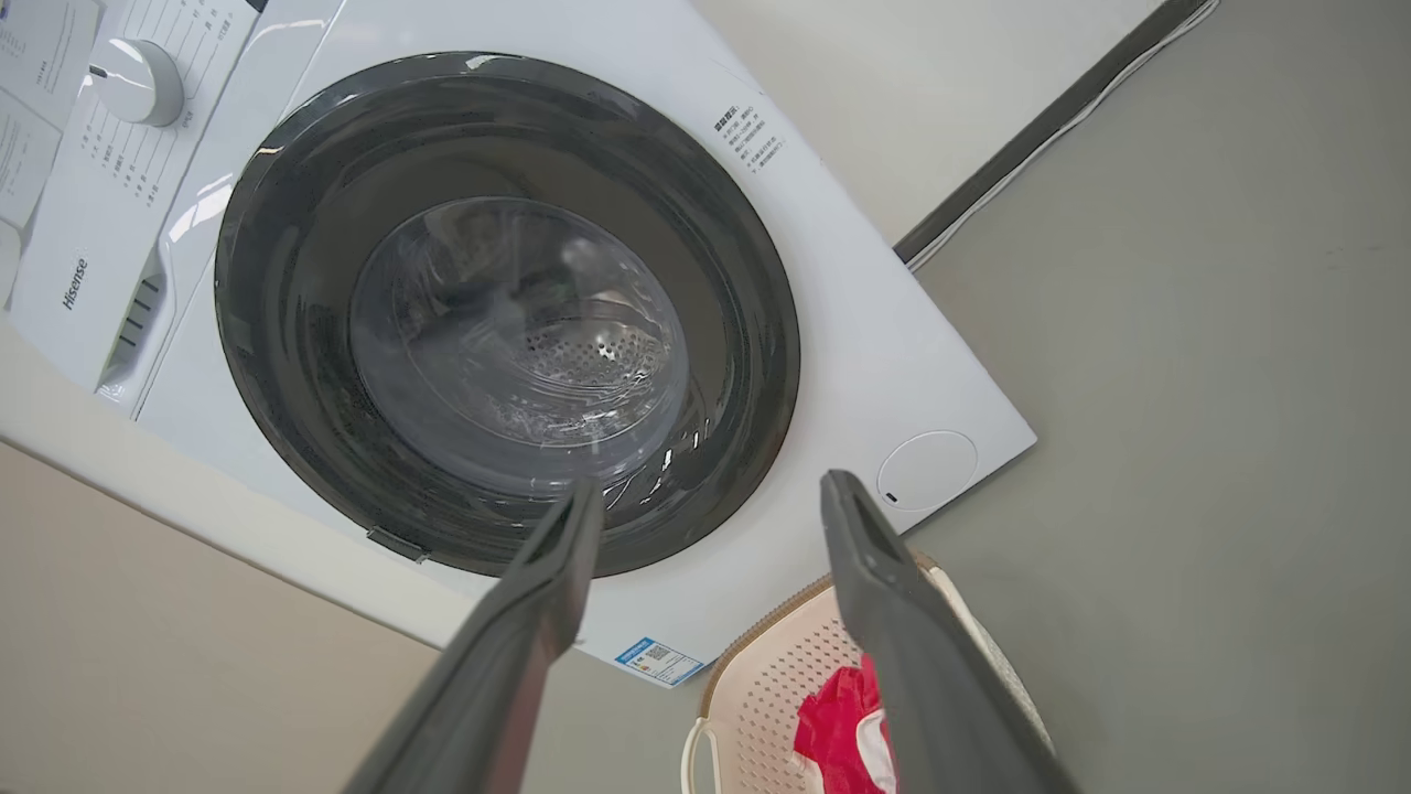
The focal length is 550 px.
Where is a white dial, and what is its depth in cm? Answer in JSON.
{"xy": [138, 79], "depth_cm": 34.6}
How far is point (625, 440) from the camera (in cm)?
55.5
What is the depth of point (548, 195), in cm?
40.3
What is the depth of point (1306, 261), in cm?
47.2
